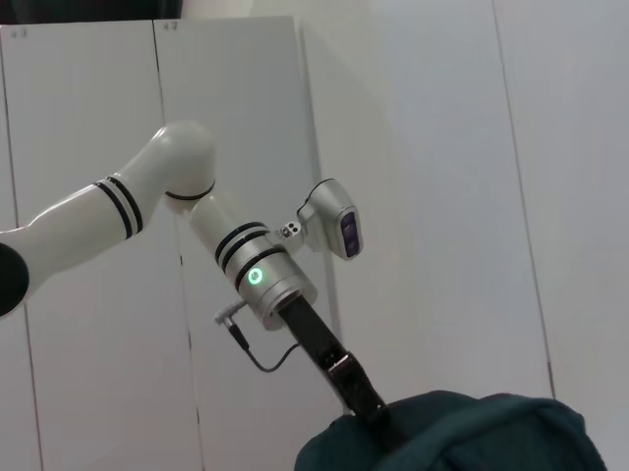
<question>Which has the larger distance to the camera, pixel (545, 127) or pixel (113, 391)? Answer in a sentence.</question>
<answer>Of the pair pixel (545, 127) and pixel (113, 391), the one farther out is pixel (113, 391).</answer>
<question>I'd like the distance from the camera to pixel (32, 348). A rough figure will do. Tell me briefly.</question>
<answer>The range from the camera to pixel (32, 348) is 145cm.</answer>
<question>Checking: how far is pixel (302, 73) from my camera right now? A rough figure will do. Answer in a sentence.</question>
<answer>From the look of it, pixel (302, 73) is 157cm from the camera.</answer>
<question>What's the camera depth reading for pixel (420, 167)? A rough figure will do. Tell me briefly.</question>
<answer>The camera sees pixel (420, 167) at a depth of 101cm.</answer>
